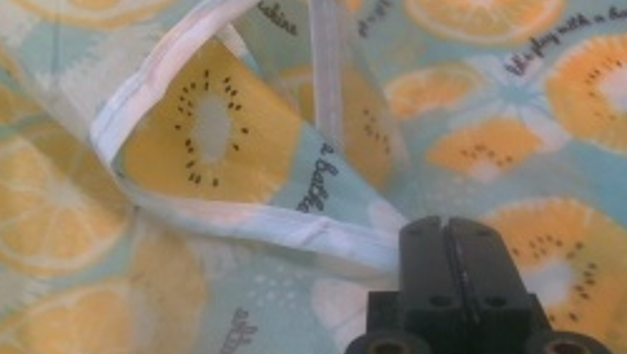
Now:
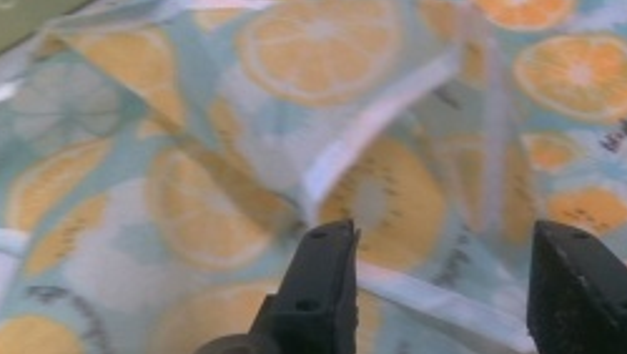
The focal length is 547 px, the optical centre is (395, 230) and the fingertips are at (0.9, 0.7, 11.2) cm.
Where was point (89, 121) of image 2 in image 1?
out of view
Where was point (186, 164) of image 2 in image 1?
[25, 154]
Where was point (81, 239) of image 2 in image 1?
out of view
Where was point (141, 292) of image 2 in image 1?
out of view
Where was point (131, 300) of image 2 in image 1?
out of view
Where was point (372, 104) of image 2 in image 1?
[181, 21]
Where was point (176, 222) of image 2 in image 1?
[4, 224]
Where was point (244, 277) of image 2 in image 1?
[89, 277]
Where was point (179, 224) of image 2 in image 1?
[8, 226]
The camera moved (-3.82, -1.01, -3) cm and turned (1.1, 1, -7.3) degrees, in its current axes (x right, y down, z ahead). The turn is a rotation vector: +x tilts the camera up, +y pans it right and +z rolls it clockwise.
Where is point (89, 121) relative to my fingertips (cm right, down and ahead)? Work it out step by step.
In image 1: out of view, so can't triangulate
Estimated depth ≈ 21.4 cm
Right of the camera = (x - centre x) * depth / focal length = (89 - 395) * 21.4 / 547 = -12.0 cm
Down from the camera = (y - centre y) * depth / focal length = (121 - 230) * 21.4 / 547 = -4.3 cm
Offset = (right, down, depth) - fingertips = (-12.0, -4.3, 21.4) - (0.9, 0.7, 11.2) = (-12.9, -5.0, 10.2) cm
Between the fingers? no
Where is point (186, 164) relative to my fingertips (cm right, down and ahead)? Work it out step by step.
In image 1: (25, 154)
Lens distortion: small
With the camera's turn undone = (25, 154) rotated by (-1.1, -1, 7.3) degrees = (24, 116)
Shift in x = 24 - 186 = -162 px
Pixels from centre = 24 - 395 = -371 px
Depth = (focal length * move right - pixels from centre * move ahead) / shift = (547 * (-3.82) - (-371) * (-3)) / (-162) = (-2089.54 - 1113) / (-162) = -3202.54 / (-162) = 19.8 cm
Right of the camera = (x - centre x) * depth / focal length = (186 - 395) * 19.8 / 547 = -7.6 cm
Down from the camera = (y - centre y) * depth / focal length = (164 - 230) * 19.8 / 547 = -2.4 cm
Offset = (right, down, depth) - fingertips = (-7.6, -2.4, 19.8) - (0.9, 0.7, 11.2) = (-8.5, -3.1, 8.6) cm
Between the fingers? no
